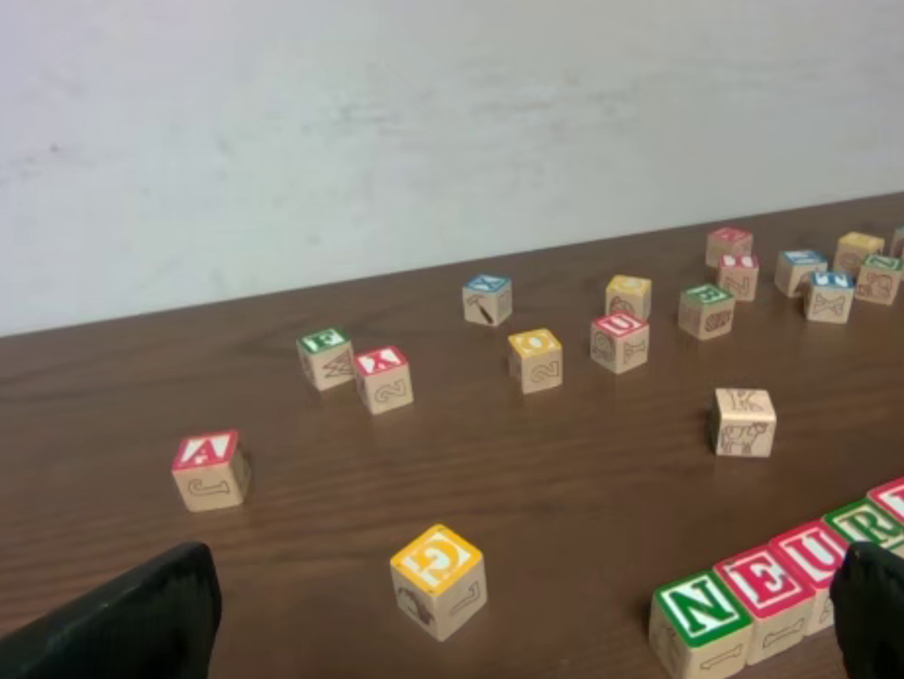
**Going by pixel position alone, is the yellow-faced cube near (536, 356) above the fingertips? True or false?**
True.

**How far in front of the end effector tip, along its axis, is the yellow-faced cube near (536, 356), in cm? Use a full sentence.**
The fingertips would draw even with the yellow-faced cube near (536, 356) after a forward move of 30.6 centimetres.

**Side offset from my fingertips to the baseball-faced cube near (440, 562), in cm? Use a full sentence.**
The lateral offset of the baseball-faced cube near (440, 562) from the gripper fingertips is 3.4 centimetres to the left.

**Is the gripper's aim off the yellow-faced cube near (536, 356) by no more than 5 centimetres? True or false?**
False

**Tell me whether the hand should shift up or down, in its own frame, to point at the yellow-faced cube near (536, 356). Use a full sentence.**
For pointing at the yellow-faced cube near (536, 356), the required vertical shift in the end effector's frame is down.

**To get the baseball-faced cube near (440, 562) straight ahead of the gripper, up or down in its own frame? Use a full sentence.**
In the tool frame, the vertical direction toward the baseball-faced cube near (440, 562) is down.

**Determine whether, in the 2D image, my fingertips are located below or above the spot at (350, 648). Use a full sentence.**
The fingertips appear above the spot at (350, 648) in the 2D image.

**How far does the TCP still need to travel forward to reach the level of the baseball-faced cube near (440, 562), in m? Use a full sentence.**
The approach depth from the fingertips to the baseball-faced cube near (440, 562) is about 0.135 metres.

